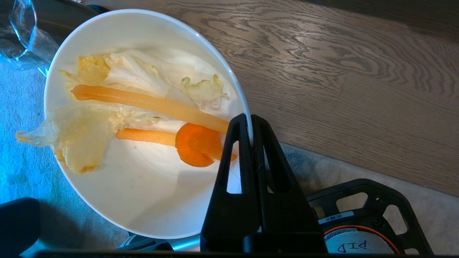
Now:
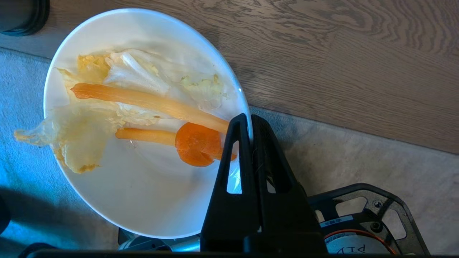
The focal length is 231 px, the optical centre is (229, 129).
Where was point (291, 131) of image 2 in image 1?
[308, 167]
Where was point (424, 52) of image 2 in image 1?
[436, 94]
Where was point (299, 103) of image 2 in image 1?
[315, 139]
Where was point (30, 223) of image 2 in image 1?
[53, 244]
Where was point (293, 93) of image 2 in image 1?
[309, 128]
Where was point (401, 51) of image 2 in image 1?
[412, 93]
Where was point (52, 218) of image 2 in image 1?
[72, 242]
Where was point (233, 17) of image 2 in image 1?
[257, 62]
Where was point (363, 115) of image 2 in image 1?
[383, 156]
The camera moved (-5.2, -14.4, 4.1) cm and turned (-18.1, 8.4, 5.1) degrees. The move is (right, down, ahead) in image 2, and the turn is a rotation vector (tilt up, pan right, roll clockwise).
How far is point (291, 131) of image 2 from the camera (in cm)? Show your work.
Same point in image 1: (308, 167)
Lens distortion: small
Without the rotation = (308, 167) rotated by (18.1, -8.4, -5.1) degrees = (271, 88)
Disparity in y = 88 − 131 = -43 px
Pixels from centre = 88 − 129 = -41 px
Depth = (focal length × move down − pixels from centre × move ahead) / disparity = (231 × (-14.4) − (-41) × 4.1) / (-43) = (-3326.4 − (-168.1)) / (-43) = -3158.3 / (-43) = 73.4 cm
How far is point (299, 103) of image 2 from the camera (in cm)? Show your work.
Same point in image 1: (315, 139)
Lens distortion: small
Without the rotation = (315, 139) rotated by (18.1, -8.4, -5.1) degrees = (278, 59)
Disparity in y = 59 − 103 = -44 px
Pixels from centre = 59 − 129 = -70 px
Depth = (focal length × move down − pixels from centre × move ahead) / disparity = (231 × (-14.4) − (-70) × 4.1) / (-44) = (-3326.4 − (-287)) / (-44) = -3039.4 / (-44) = 69.1 cm
